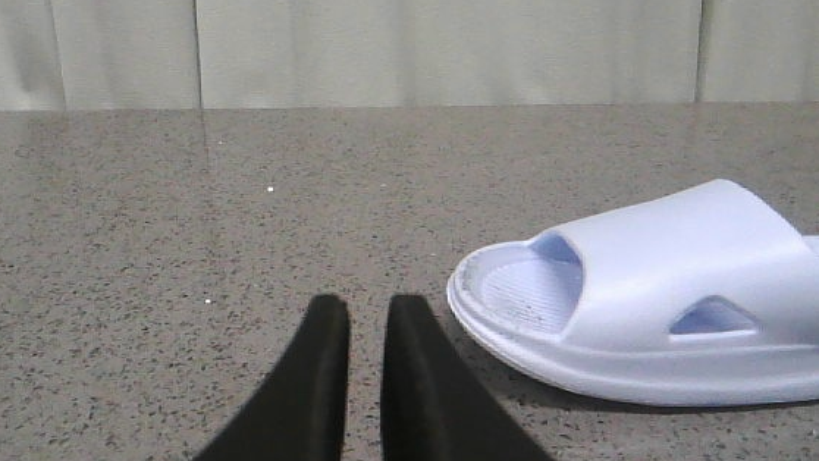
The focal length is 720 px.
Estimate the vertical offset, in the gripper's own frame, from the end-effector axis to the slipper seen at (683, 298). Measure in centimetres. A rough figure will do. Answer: Down by 7 cm.
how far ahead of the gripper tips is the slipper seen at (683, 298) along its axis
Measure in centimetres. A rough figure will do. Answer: Roughly 12 cm.
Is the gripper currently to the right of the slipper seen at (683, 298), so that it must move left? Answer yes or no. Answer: No.
